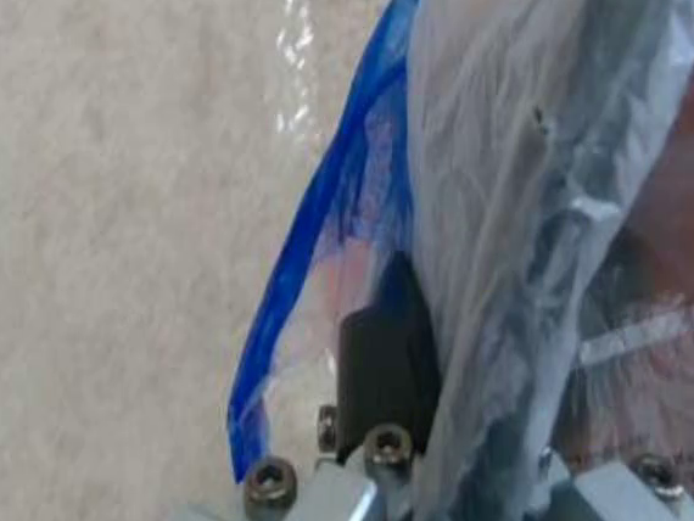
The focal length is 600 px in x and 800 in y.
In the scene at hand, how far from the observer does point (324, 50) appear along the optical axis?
1.600 feet

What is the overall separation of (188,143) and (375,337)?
36.6 cm

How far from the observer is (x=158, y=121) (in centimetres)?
45.2

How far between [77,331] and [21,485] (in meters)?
0.093

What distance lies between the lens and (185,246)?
45.9 cm

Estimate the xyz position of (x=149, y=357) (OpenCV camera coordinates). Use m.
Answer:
(-0.151, 0.056, 0.454)

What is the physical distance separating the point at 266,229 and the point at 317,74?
103mm

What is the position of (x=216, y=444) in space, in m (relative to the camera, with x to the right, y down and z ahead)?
(-0.104, 0.110, 0.468)

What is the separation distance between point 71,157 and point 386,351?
0.384 metres

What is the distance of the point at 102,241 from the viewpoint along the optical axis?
44.3 cm

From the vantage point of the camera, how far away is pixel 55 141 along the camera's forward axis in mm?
434

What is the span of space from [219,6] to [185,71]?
4.6 cm

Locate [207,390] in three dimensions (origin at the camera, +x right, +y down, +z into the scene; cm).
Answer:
(-10.9, 7.6, 46.5)

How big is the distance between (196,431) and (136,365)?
0.059 meters

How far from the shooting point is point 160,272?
0.455 meters

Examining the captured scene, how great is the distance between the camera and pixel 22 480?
0.431 m

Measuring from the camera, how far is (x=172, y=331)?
1.502 feet

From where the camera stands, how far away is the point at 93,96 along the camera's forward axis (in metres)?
0.440
